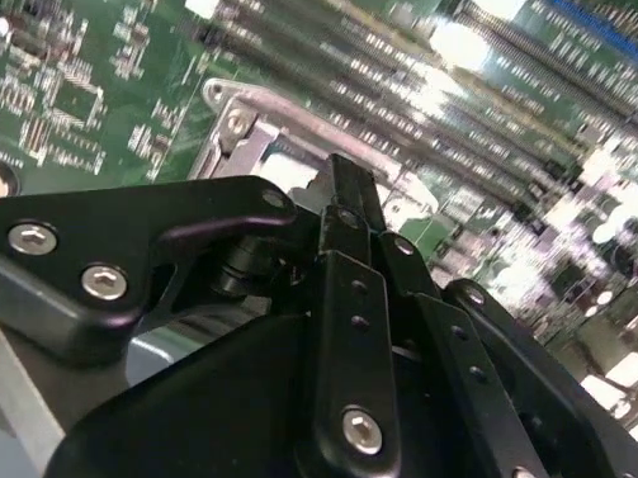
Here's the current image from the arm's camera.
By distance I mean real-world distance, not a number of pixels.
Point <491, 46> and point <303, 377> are 14.8 cm apart.
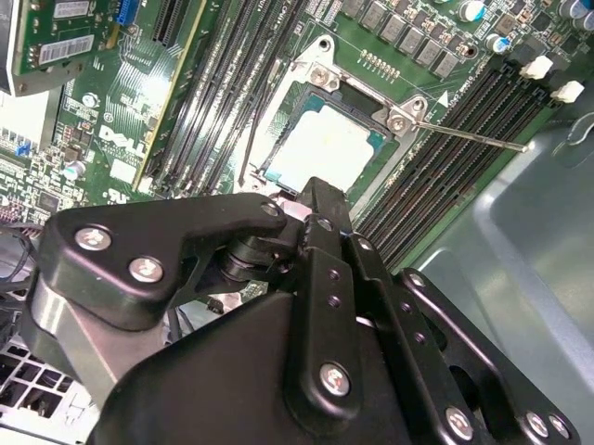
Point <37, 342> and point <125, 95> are 15.3 cm apart.
